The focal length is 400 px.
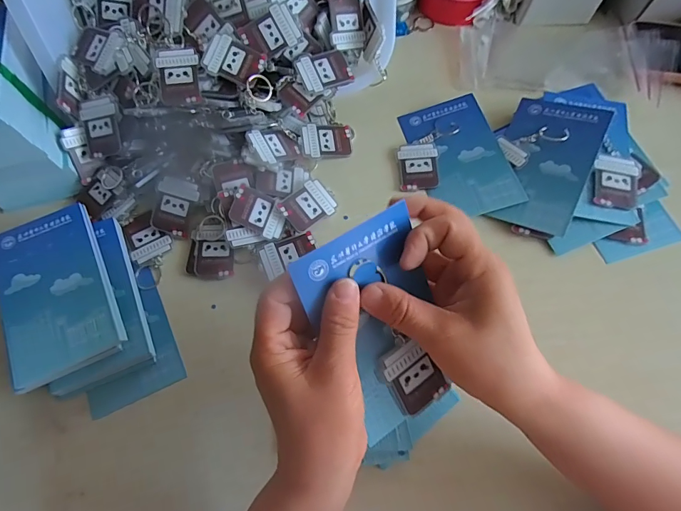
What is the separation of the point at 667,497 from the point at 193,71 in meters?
0.45

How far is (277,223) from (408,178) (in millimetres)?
138

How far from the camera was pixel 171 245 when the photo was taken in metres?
0.36

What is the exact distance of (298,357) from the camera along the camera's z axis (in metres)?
0.22

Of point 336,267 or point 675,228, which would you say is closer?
point 336,267

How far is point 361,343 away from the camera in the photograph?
0.25 metres

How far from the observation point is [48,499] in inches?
10.89

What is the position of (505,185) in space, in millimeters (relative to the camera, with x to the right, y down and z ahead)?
(151, -65, 391)

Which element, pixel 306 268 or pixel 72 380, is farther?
pixel 72 380

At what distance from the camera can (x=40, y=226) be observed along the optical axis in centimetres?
32.4

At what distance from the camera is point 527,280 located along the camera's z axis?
0.39m

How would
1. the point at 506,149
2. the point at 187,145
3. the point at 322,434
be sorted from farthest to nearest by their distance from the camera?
the point at 506,149
the point at 187,145
the point at 322,434

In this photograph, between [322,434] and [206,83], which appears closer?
[322,434]

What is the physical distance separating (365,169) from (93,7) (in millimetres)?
305

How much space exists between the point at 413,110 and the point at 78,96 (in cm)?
33.4

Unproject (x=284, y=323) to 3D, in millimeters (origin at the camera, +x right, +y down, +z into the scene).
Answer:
(-32, 38, 221)

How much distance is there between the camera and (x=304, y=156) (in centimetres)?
40.1

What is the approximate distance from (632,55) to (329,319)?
0.48 metres

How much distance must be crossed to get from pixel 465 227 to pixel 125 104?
1.057 feet

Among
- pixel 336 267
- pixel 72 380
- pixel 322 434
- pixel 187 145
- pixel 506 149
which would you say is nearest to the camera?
pixel 322 434

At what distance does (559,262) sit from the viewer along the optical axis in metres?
0.38

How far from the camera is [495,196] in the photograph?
38.8cm

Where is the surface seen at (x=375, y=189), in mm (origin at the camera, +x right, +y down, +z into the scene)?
(33, -65, 402)
